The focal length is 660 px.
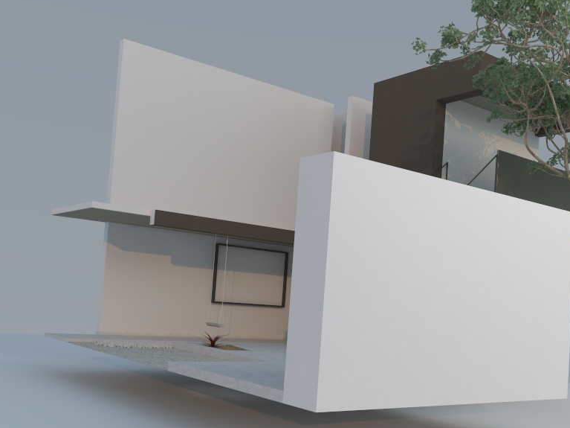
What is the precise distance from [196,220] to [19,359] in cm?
501

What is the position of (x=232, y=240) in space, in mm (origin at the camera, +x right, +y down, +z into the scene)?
(-1160, 587, 14394)

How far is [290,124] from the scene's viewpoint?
15.6 metres

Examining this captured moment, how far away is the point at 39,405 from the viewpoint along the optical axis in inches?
329

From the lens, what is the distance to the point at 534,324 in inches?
312

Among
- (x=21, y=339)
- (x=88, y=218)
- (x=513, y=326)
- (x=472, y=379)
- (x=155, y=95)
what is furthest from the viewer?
(x=21, y=339)

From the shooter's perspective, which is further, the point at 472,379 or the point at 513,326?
the point at 513,326

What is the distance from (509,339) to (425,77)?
24.1 feet

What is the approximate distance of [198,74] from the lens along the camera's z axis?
556 inches

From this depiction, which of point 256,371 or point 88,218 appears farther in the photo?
point 88,218

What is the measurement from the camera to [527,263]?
7872 mm

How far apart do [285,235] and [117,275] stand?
11.0ft

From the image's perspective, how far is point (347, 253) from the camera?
609 cm

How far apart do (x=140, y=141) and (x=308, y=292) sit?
8061 mm

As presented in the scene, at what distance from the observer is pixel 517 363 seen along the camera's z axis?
7666mm

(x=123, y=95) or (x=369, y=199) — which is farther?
(x=123, y=95)

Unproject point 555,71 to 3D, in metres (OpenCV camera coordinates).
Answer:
(3.72, -1.94, 9.40)

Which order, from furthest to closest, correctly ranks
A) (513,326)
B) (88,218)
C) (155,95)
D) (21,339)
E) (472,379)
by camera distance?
(21,339), (155,95), (88,218), (513,326), (472,379)

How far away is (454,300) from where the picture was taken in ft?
23.0

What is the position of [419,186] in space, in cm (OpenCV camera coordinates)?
(136, -27, 675)

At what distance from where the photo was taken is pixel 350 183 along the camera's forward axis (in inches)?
242

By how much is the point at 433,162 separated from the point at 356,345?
7775mm

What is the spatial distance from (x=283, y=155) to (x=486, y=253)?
8537 mm
